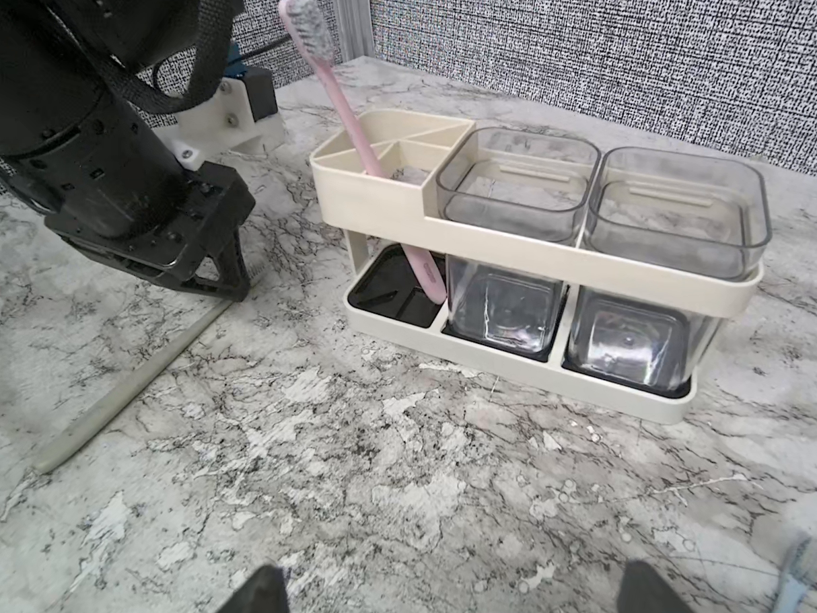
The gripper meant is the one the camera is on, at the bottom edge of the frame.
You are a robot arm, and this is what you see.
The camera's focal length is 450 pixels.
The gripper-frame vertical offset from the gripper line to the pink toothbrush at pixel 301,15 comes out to 11.4 cm up.
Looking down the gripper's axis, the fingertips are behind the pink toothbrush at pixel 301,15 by 15.1 cm.
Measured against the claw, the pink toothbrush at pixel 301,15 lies left.
